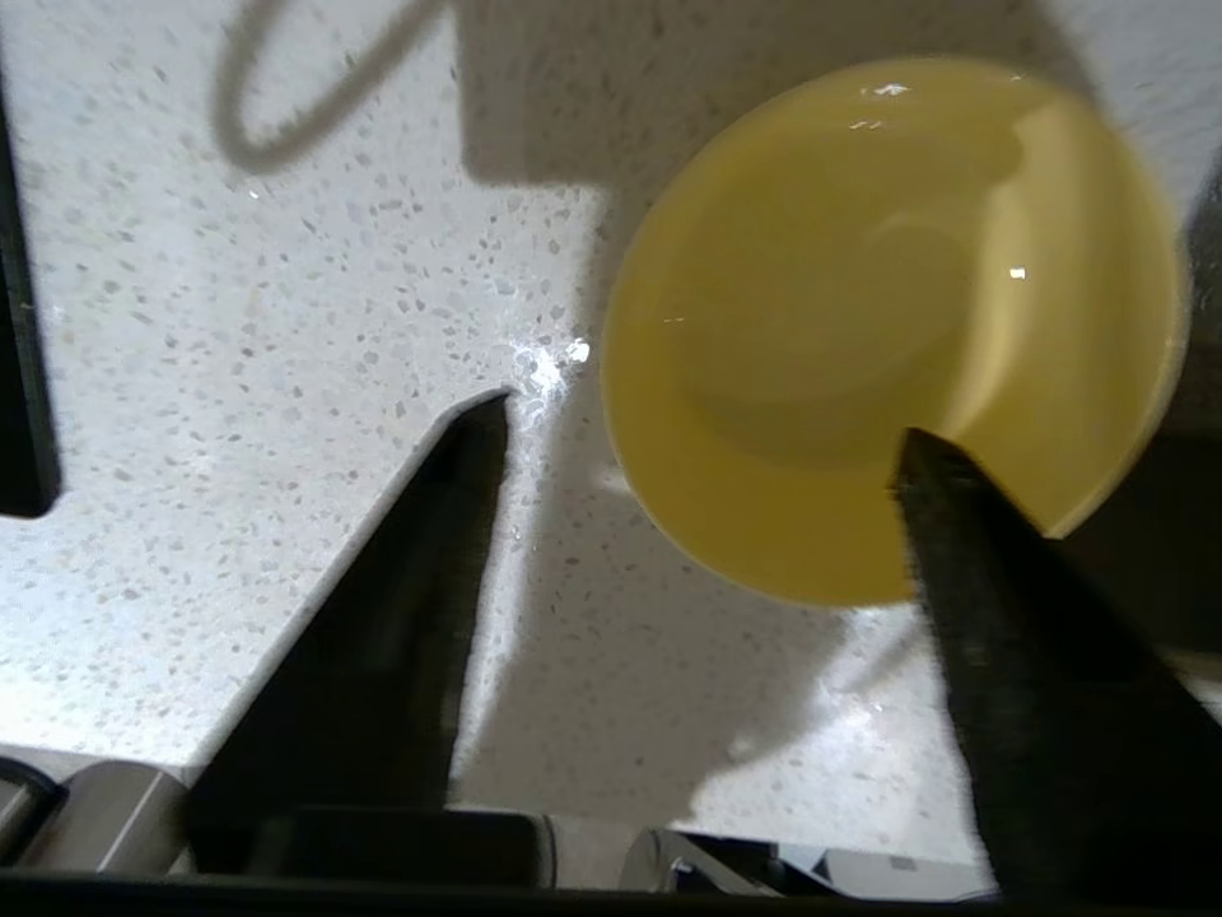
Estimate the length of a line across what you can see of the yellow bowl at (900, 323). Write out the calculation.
Physical size ≈ 13.0 cm
Edge pixels: (612, 441), (1172, 212)
Size in pixels = √((1172 − 612)² + (441 − 212)²) = 605 px
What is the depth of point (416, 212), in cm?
21.3
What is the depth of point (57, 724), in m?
0.285
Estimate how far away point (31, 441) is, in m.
0.230
